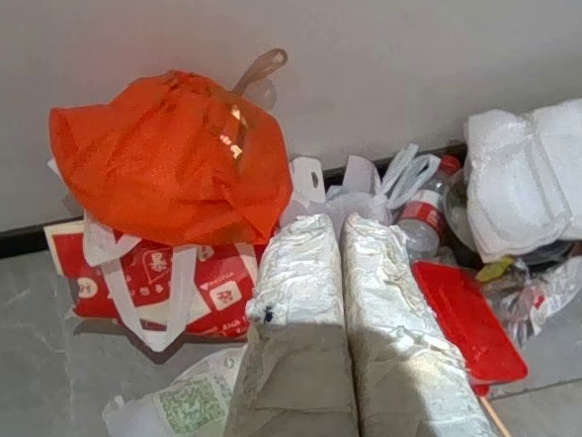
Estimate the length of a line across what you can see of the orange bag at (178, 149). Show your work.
Actual span ≈ 23.3 cm
Edges: (53, 154), (283, 145)
Span in pixels = √((283 - 53)² + (154 - 145)²) = 230 px
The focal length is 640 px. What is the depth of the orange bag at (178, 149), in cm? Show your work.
Depth = focal length · actual span / span in pixels = 640 · 23.3 / 230 = 64.8 cm
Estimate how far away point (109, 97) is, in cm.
74.3
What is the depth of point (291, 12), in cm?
69.9
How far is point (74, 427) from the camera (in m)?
0.77
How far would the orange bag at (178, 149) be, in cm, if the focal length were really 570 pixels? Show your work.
Depth = focal length · actual span / span in pixels = 570 · 23.3 / 230 = 57.7 cm
